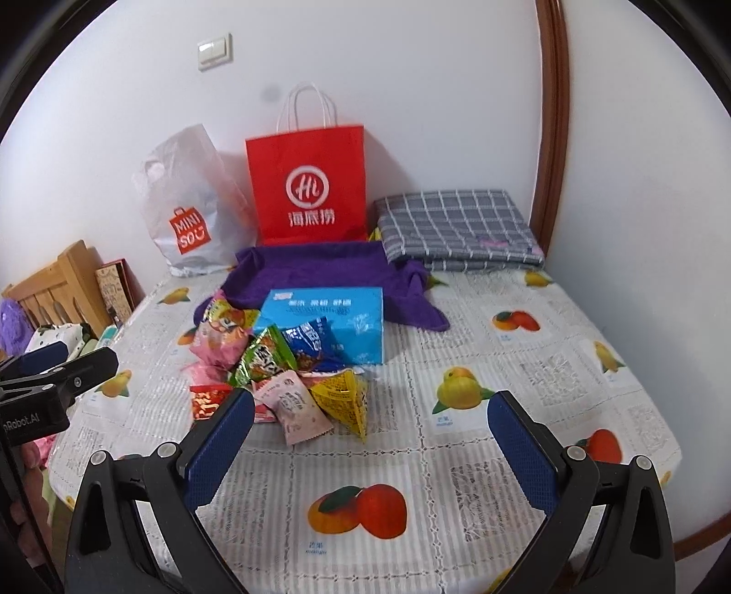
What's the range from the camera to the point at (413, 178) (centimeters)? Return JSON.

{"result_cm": 60.4}

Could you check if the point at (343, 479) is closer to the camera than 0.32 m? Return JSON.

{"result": true}

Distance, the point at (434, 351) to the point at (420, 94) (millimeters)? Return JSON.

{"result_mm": 540}

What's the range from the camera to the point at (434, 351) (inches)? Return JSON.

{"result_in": 13.9}

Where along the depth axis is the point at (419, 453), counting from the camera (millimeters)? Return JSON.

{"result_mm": 239}

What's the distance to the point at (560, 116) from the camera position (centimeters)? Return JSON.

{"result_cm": 44.2}

